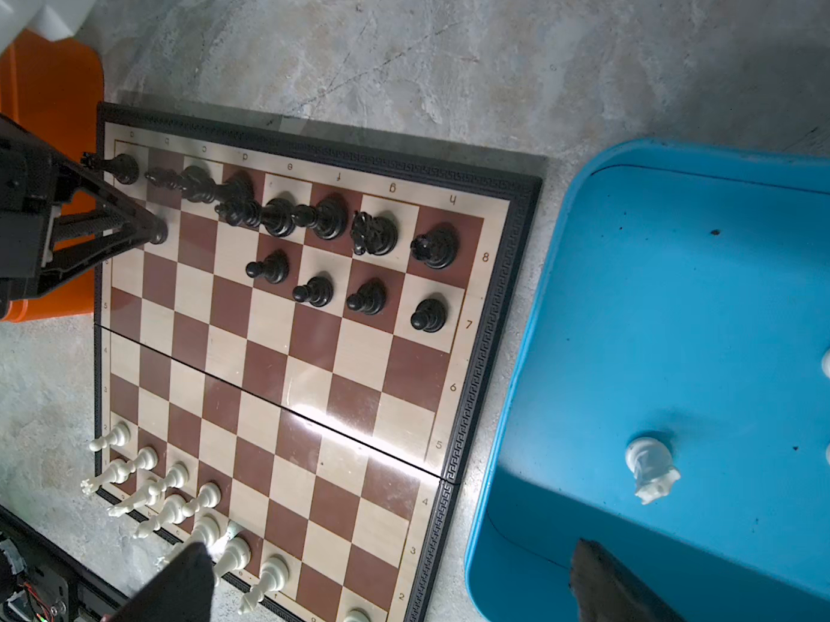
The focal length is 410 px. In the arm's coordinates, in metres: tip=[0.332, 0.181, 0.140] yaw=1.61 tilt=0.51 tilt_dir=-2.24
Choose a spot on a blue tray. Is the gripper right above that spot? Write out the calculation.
Blue tray: pixel (724, 260)
Spot straight below the gripper: (477, 408)
Gap right in the image ≈ 0.096 m
Gap up in the image ≈ 0.067 m
Image right, in the arm's axes = (cos(yaw), sin(yaw)) = (cos(1.61), sin(1.61)) = (-0.039, 0.999)
Image up, in the arm's axes = (-sin(yaw), cos(yaw)) = (-0.999, -0.039)
Move = gap right × image right + gap up × image up = 0.096 × (-0.039, 0.999) + 0.067 × (-0.999, -0.039) = (-0.071, 0.093) m
Goal = tip + move = (0.332, 0.181) + (-0.071, 0.093) = (0.261, 0.274) m
Distance to move = √((-0.071)² + 0.093²) = 0.117 m
Lined up (within 0.02 m)? 0.117 ≥ 0.02, so no
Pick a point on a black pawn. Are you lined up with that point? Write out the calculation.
Black pawn: pixel (428, 319)
Spot straight below the gripper: (477, 408)
Gap right in the image ≈ -0.021 m
Gap up in the image ≈ 0.042 m
Image right, in the arm's axes = (cos(yaw), sin(yaw)) = (cos(1.61), sin(1.61)) = (-0.039, 0.999)
Image up, in the arm's axes = (-sin(yaw), cos(yaw)) = (-0.999, -0.039)
Move = gap right × image right + gap up × image up = -0.021 × (-0.039, 0.999) + 0.042 × (-0.999, -0.039) = (-0.041, -0.023) m
Goal = tip + move = (0.332, 0.181) + (-0.041, -0.023) = (0.291, 0.158) m
Distance to move = √((-0.041)² + (-0.023)²) = 0.047 m
Lined up (within 0.02 m)? 0.047 ≥ 0.02, so no
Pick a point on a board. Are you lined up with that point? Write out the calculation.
Board: pixel (375, 385)
Spot straight below the gripper: (477, 408)
Gap right in the image ≈ -0.055 m
Gap up in the image ≈ 0.006 m
Image right, in the arm's axes = (cos(yaw), sin(yaw)) = (cos(1.61), sin(1.61)) = (-0.039, 0.999)
Image up, in the arm's axes = (-sin(yaw), cos(yaw)) = (-0.999, -0.039)
Move = gap right × image right + gap up × image up = -0.055 × (-0.039, 0.999) + 0.006 × (-0.999, -0.039) = (-0.004, -0.055) m
Goal = tip + move = (0.332, 0.181) + (-0.004, -0.055) = (0.328, 0.126) m
Distance to move = √((-0.004)² + (-0.055)²) = 0.055 m
Lined up (within 0.02 m)? 0.055 ≥ 0.02, so no
